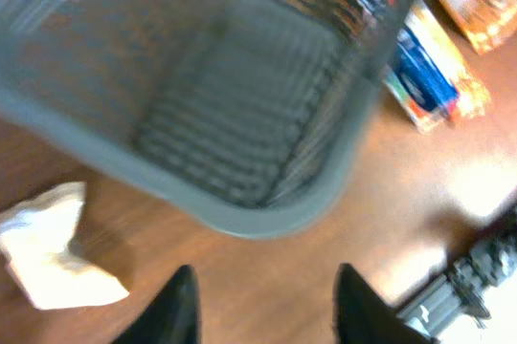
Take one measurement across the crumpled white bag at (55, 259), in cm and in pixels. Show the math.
True span ≈ 15.4 cm
Opposite edges: (32, 199), (75, 307)
Apparent span = √((75 − 32)² + (307 − 199)²) = 116 px
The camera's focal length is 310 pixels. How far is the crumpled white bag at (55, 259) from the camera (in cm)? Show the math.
Depth = focal length × true span ÷ apparent span = 310 × 15.4 ÷ 116 = 41.2 cm
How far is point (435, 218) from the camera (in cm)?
51.9
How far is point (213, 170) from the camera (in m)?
0.471
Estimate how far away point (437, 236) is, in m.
0.512
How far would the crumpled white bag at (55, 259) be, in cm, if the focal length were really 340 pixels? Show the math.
Depth = focal length × true span ÷ apparent span = 340 × 15.4 ÷ 116 = 45.1 cm
